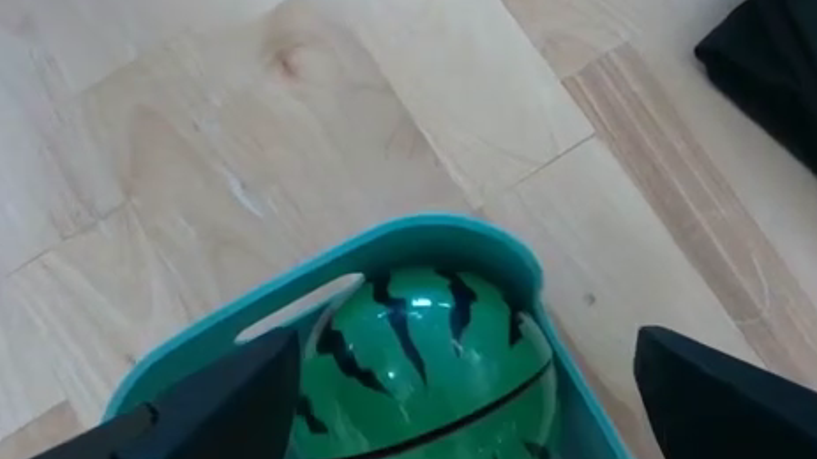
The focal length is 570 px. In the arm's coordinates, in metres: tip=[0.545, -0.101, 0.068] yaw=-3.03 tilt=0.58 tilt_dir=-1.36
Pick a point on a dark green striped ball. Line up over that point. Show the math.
Dark green striped ball: pixel (426, 398)
Going straight down, the gripper lands at: (473, 358)
Offset right in the picture ≈ -0.009 m
Offset up in the picture ≈ -0.008 m
Picture right, in the arm's axes = (cos(yaw), sin(yaw)) = (cos(-3.03), sin(-3.03)) = (-0.994, -0.111)
Picture up, in the arm's axes = (-sin(yaw), cos(yaw)) = (0.111, -0.994)
Move = offset right * picture right + offset up * picture up = -0.009 * (-0.994, -0.111) + (-0.008) * (0.111, -0.994) = (0.008, 0.009) m
Goal = tip + move = (0.545, -0.101) + (0.008, 0.009) = (0.553, -0.092) m
Length of the move = sqrt(0.008^2 + 0.009^2) = 0.012 m
Lined up already (within 0.02 m)? 0.012 < 0.02, so yes
